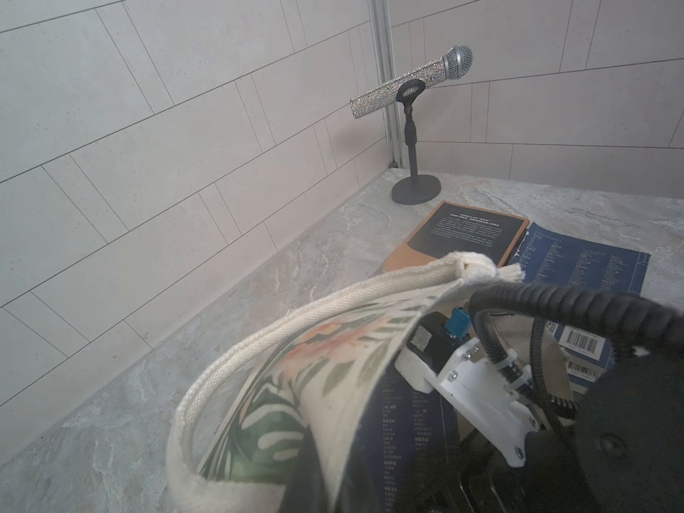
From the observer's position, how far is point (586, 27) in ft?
1.622

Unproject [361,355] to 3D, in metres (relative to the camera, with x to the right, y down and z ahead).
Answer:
(0.006, 0.031, 0.093)

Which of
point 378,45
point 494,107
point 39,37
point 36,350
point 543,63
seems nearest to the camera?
point 39,37

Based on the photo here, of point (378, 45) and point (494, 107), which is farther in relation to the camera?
point (378, 45)

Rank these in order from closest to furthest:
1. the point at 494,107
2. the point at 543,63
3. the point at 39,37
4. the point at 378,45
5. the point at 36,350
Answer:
the point at 39,37 → the point at 36,350 → the point at 543,63 → the point at 494,107 → the point at 378,45

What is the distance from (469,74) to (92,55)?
67.9 cm

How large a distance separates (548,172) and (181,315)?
831 millimetres

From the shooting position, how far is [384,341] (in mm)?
92

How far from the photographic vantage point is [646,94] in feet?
1.612

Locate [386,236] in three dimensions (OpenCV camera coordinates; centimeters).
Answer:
(9.0, -3.7, 60.3)

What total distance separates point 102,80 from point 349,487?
572 millimetres

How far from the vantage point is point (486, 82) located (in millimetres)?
630

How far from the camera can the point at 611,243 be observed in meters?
0.455

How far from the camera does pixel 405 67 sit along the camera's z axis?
726 mm

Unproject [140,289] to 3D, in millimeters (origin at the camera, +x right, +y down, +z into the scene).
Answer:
(-375, 58, 512)

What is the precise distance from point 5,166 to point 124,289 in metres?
0.219

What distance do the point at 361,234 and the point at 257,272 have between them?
0.243 m

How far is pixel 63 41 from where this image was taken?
0.375 m

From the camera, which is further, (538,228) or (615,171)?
(615,171)

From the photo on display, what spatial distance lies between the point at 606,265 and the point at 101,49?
2.410 feet

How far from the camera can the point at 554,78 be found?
1.822ft

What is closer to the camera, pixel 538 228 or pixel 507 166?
pixel 538 228

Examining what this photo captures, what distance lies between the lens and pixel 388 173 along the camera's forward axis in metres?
0.823
